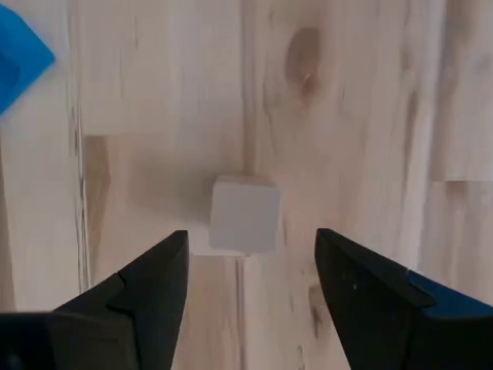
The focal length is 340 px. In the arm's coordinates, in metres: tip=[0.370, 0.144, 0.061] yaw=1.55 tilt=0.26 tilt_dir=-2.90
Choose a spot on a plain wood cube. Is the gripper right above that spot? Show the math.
Plain wood cube: pixel (243, 214)
Spot straight below the gripper: (254, 218)
Gap right in the image ~ -0.005 m
Gap up in the image ~ 0.002 m
Image right, in the arm's axes = (cos(yaw), sin(yaw)) = (cos(1.55), sin(1.55)) = (0.021, 1.000)
Image up, in the arm's axes = (-sin(yaw), cos(yaw)) = (-1.000, 0.021)
Move = gap right * image right + gap up * image up = -0.005 * (0.021, 1.000) + 0.002 * (-1.000, 0.021) = (-0.002, -0.005) m
New position = tip + move = (0.370, 0.144) + (-0.002, -0.005) = (0.368, 0.139) m
Length of the move = sqrt((-0.002)**2 + (-0.005)**2) = 0.005 m
Lined up (within 0.02 m)? 0.005 < 0.02, so yes
